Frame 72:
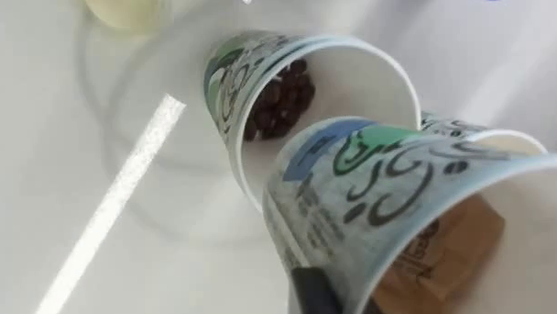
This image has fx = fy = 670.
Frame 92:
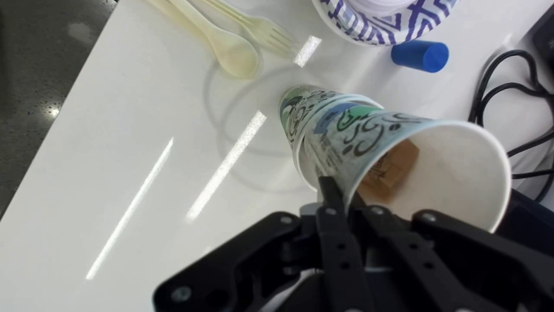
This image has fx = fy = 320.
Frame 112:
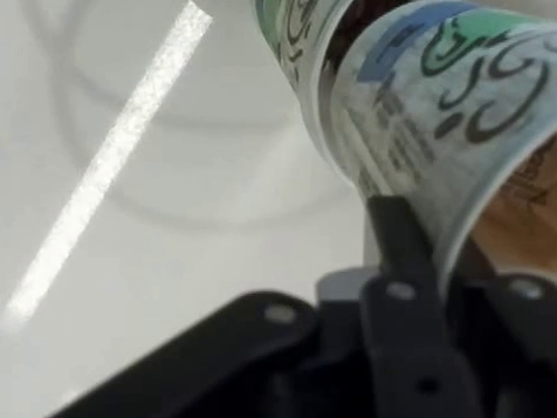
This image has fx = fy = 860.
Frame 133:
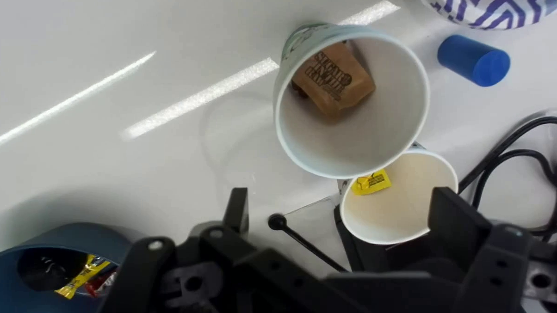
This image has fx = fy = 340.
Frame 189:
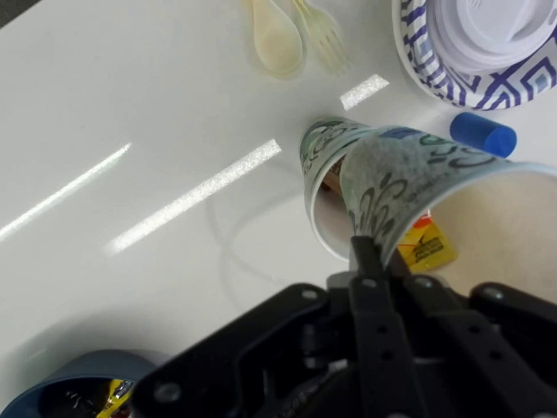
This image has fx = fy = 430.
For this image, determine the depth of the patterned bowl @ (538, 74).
31.8 cm.

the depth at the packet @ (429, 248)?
22.1 cm.

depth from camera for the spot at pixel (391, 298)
11.8 cm.

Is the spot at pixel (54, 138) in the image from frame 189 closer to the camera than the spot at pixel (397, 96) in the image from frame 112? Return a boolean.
False

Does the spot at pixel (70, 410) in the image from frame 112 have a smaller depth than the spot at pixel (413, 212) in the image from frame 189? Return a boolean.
True

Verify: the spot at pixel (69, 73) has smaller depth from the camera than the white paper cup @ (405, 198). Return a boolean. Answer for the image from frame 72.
False

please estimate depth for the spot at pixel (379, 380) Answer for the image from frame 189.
7.9 cm.

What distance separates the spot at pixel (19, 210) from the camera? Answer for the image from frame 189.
38.1 cm.

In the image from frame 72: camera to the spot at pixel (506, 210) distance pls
20.0 cm.

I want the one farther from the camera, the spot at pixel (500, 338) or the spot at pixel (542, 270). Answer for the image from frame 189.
The spot at pixel (542, 270).

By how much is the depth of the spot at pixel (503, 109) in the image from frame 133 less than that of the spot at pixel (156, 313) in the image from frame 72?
9.8 cm.

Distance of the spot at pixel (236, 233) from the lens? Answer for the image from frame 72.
44.3 cm.

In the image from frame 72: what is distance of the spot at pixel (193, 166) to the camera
41.6 cm.

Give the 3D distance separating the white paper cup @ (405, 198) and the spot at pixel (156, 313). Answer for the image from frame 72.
32.6 cm.

